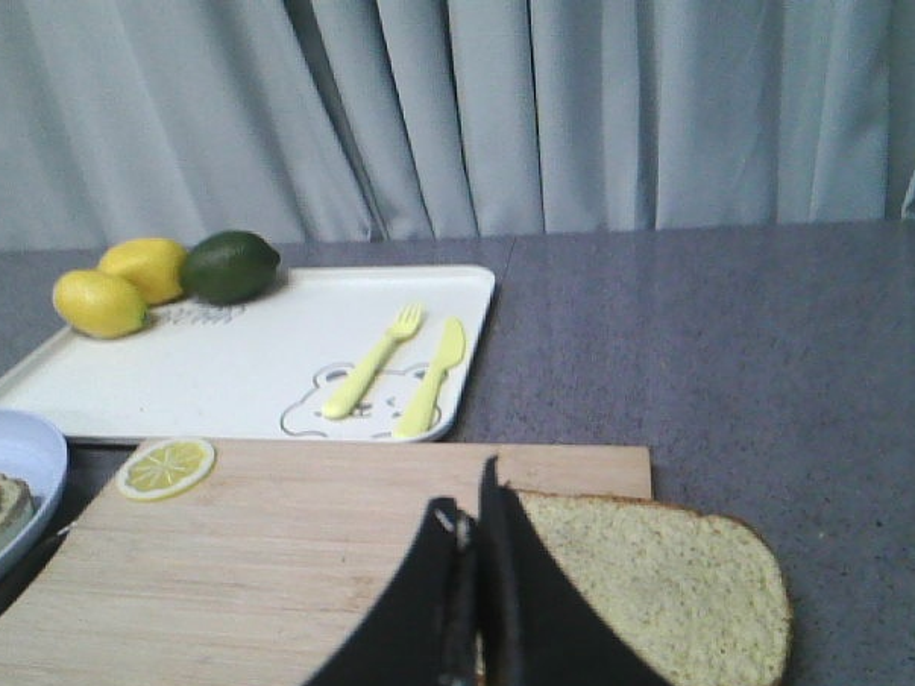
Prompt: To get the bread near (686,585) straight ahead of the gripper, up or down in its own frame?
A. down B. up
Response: A

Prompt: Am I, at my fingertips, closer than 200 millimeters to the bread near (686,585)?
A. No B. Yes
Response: A

